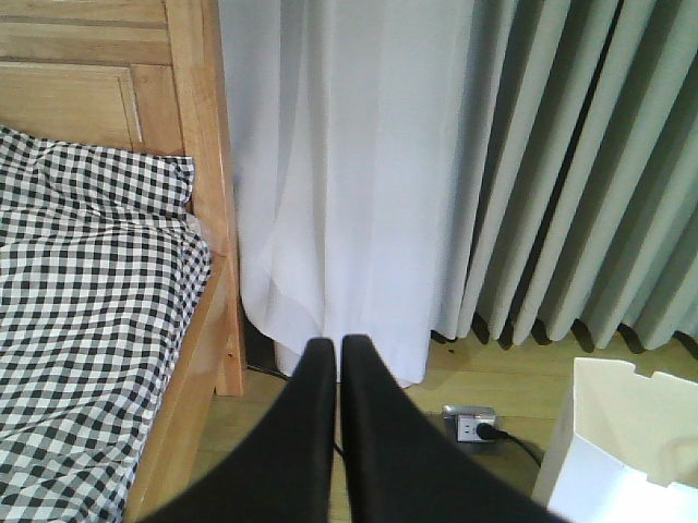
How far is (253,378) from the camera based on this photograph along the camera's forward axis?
1.311 meters

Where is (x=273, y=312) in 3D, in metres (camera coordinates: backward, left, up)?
(-1.112, 0.131, -0.153)

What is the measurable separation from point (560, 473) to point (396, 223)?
50.5 cm

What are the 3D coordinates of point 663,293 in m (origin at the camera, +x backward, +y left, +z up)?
(-1.339, -0.802, -0.137)

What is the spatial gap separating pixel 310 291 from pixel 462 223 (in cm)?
37.5

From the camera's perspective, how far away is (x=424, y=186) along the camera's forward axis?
102.7 centimetres

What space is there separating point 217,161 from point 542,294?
0.847m

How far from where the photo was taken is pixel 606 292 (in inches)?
53.34

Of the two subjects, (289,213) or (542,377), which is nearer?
(289,213)

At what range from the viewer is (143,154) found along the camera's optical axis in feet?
2.985

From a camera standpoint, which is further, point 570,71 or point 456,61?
point 570,71

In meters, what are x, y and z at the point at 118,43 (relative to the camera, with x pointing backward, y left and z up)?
(-0.820, 0.329, 0.294)

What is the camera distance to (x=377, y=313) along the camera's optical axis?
3.794ft

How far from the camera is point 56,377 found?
62.3 centimetres

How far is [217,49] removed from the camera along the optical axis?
0.853 meters

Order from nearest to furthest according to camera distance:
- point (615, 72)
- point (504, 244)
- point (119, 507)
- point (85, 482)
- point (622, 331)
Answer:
point (85, 482), point (119, 507), point (615, 72), point (504, 244), point (622, 331)

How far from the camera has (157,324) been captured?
71.3 cm

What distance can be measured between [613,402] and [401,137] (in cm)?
58.2

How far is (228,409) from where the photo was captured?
4.061 feet

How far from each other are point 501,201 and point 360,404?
1145 mm

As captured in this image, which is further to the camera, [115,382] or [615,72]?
[615,72]

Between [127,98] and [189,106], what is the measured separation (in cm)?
10.1

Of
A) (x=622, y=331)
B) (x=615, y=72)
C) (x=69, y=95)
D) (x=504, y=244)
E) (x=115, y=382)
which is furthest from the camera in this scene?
(x=622, y=331)
